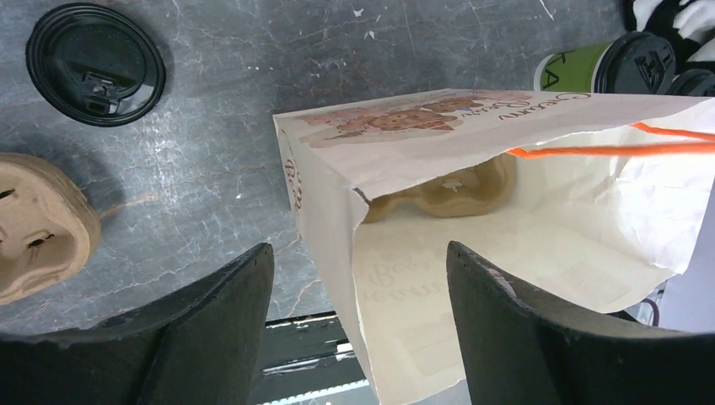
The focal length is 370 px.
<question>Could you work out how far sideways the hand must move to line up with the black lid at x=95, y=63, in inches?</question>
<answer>left 8.7 inches</answer>
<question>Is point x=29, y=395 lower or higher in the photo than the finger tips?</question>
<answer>lower</answer>
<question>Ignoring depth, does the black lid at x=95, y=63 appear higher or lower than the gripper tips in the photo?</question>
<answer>higher</answer>
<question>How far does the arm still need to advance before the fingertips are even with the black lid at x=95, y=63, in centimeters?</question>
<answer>about 20.2 centimeters</answer>
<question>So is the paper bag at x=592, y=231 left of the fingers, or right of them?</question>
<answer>right</answer>
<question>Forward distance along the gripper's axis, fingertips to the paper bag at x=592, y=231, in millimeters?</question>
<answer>about 72 millimeters</answer>
